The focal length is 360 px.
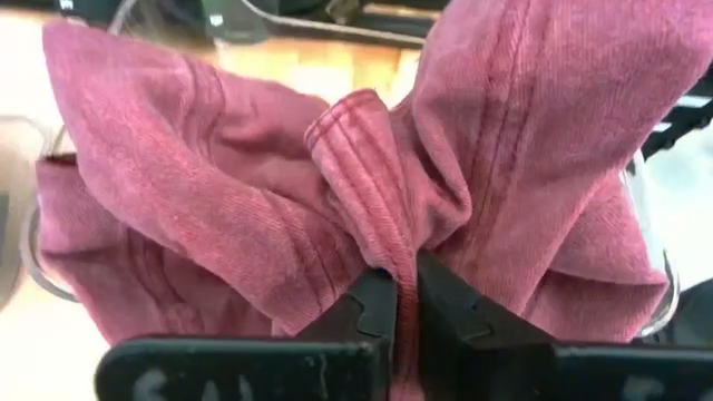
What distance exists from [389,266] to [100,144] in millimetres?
87

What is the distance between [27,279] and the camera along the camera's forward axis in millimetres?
213

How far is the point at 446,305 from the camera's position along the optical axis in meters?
0.069

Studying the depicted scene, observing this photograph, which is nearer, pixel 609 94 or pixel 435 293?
pixel 435 293

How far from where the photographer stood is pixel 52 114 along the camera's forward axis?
0.259 metres

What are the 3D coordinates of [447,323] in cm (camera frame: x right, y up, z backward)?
(1.6, -2.1, -6.4)

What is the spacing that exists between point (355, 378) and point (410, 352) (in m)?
0.057

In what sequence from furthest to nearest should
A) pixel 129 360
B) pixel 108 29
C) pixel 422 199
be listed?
1. pixel 108 29
2. pixel 422 199
3. pixel 129 360

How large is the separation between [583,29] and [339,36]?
0.869 ft

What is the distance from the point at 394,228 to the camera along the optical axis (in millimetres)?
92

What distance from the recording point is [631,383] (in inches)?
1.37

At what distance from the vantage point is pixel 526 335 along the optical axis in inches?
2.30

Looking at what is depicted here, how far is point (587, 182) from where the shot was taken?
0.345 ft

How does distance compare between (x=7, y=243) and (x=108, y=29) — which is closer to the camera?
(x=7, y=243)

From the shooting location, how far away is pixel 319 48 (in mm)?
328

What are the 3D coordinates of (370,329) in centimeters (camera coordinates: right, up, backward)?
(0.2, -2.1, -6.1)

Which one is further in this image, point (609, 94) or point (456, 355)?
point (609, 94)

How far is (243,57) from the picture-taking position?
0.310 meters

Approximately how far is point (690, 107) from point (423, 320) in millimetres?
506

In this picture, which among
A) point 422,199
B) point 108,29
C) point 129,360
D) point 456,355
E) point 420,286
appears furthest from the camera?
point 108,29

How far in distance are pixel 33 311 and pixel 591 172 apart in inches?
11.20

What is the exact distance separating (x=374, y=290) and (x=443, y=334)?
0.059 ft

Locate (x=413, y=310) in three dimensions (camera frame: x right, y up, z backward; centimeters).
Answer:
(1.3, -2.5, -8.4)
